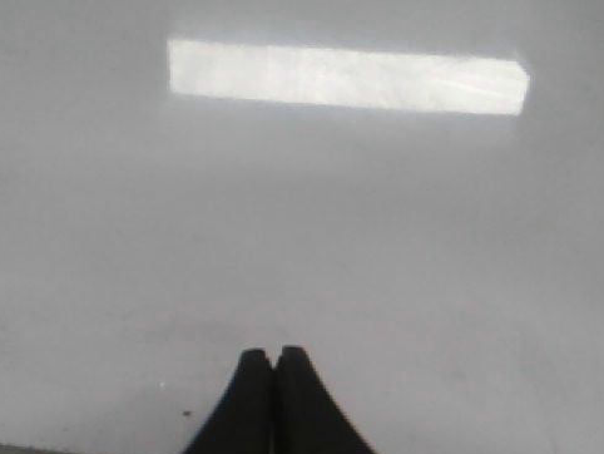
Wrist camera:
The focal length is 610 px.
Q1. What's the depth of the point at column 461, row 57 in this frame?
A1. 18.7 cm

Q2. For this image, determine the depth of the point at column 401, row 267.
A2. 17.3 cm

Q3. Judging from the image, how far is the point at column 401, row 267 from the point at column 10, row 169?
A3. 11.1 cm

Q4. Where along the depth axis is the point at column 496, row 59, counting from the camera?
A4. 18.8 cm

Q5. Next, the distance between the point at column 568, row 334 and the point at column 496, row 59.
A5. 8.2 cm

